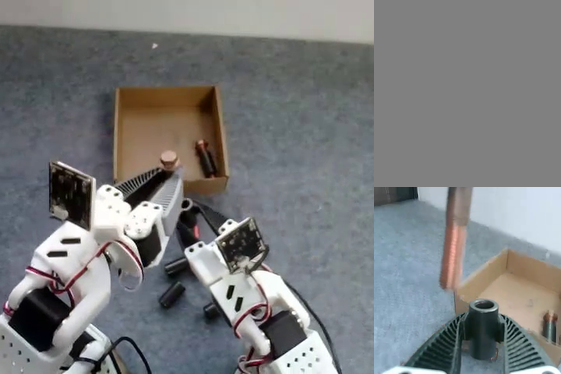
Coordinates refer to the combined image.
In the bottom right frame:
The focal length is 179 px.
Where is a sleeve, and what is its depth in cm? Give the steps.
Pixel: (482, 326)
Edges: (483, 298), (483, 359)
Span in the image = 359 - 298 = 61 px
Actual span: about 3.9 cm
Depth = focal length * actual span / span in the image = 179 * 3.9 / 61 = 11.4 cm
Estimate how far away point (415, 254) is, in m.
0.397
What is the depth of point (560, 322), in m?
0.281
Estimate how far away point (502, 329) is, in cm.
11.1
